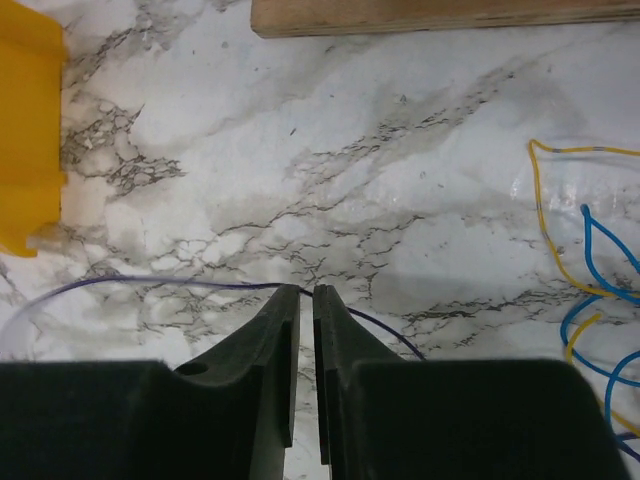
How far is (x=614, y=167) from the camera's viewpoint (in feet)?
0.534

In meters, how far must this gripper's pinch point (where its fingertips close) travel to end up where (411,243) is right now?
0.072

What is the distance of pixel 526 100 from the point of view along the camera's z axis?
0.174 meters

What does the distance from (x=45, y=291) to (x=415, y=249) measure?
29.3cm

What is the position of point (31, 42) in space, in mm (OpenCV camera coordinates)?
(-196, -134, 261)

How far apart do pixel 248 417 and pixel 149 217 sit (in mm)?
232

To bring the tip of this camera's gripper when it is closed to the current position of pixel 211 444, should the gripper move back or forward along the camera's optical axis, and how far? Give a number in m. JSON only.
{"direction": "back", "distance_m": 0.097}

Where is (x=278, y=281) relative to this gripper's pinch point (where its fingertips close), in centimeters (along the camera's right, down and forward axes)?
(-1.9, 0.3, 7.9)

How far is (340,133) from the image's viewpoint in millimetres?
208

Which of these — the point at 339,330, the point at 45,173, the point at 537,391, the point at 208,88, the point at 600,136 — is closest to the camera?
the point at 537,391

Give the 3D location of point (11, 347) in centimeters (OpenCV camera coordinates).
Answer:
(-26.6, 9.0, 33.2)

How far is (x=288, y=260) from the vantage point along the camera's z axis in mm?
224

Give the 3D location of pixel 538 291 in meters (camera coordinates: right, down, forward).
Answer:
(0.098, 0.022, 0.176)

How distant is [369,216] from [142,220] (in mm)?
159

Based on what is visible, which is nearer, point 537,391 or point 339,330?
point 537,391

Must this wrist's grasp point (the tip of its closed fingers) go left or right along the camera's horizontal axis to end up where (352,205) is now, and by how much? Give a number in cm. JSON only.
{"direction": "right", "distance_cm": 2.2}

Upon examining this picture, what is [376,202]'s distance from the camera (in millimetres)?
203

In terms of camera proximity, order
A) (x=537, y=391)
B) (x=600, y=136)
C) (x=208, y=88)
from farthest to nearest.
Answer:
(x=208, y=88)
(x=600, y=136)
(x=537, y=391)

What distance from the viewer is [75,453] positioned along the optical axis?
0.029 meters

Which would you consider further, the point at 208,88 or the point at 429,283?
the point at 208,88

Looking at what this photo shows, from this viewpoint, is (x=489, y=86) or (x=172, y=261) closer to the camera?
(x=489, y=86)

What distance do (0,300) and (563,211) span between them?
421 mm

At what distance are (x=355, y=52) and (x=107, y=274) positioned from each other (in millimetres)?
225

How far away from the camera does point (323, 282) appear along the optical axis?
21.7 cm

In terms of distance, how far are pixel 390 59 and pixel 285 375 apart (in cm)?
16.2

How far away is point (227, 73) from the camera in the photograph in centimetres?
23.3

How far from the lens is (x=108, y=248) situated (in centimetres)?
28.0
